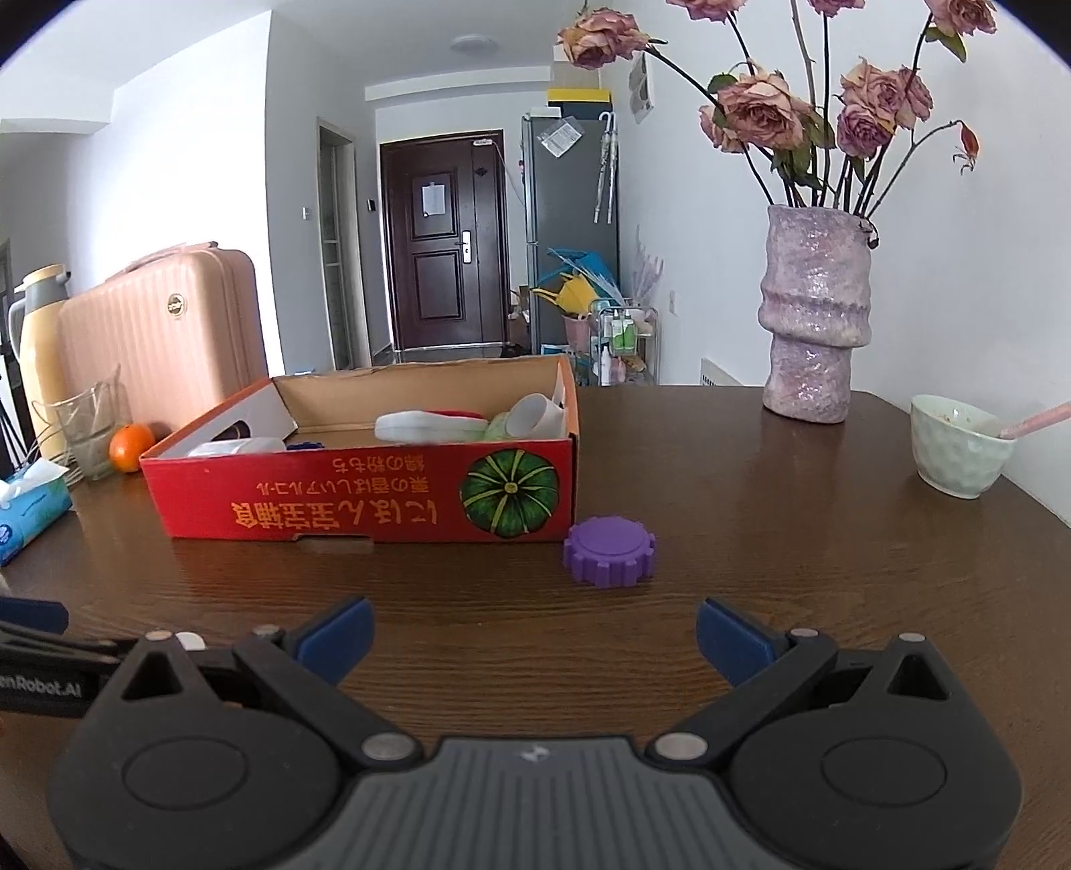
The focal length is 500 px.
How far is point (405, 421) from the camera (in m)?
0.236
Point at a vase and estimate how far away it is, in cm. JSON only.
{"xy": [816, 285], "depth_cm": 42.8}
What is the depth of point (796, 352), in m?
0.484
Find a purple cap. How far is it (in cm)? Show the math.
Position in the image: (608, 551)
Edges: (563, 552), (654, 552)
Span in pixels = 654 − 563 = 91 px
Actual span ≈ 5.2 cm
Distance from the camera = focal length × actual span / span in pixels = 500 × 5.2 / 91 = 28.6 cm
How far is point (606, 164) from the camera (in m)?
2.514
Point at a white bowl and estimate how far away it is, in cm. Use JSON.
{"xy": [957, 460], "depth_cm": 31.5}
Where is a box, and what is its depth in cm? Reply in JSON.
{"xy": [366, 487], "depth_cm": 29.4}
